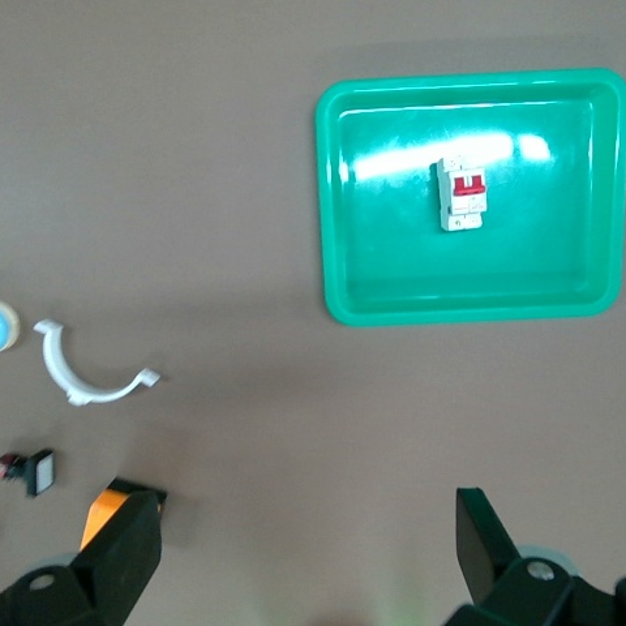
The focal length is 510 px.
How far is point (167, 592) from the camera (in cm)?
67.9
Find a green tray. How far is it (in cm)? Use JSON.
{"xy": [544, 131], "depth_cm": 55.7}
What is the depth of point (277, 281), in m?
0.594
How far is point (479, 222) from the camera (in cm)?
55.4
